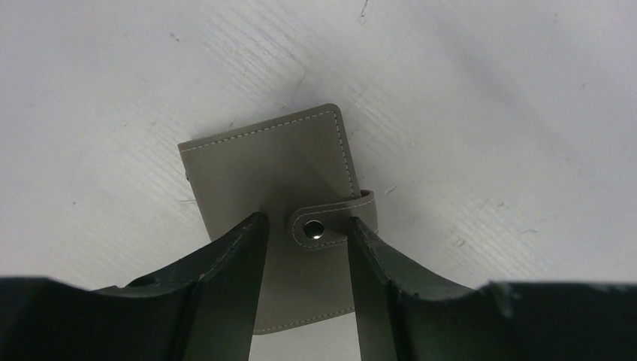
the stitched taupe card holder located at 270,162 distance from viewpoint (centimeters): 14
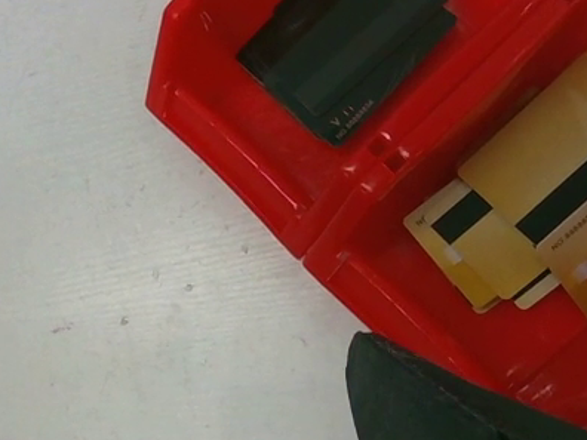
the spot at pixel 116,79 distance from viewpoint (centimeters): 38
